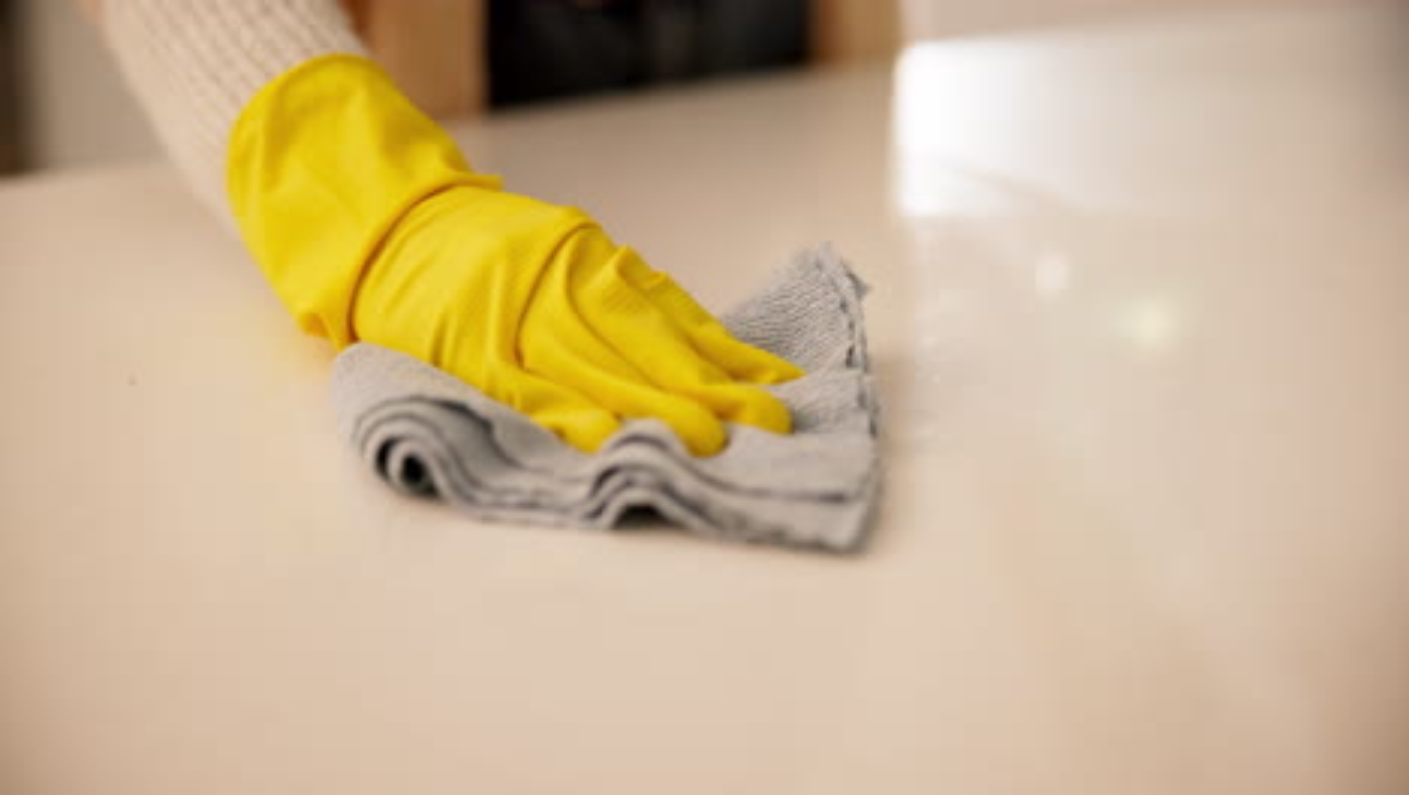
The segment joining the yellow rubber glove at (477, 272) and the gray cleaning cloth at (645, 453) has a length of 138 millimeters.
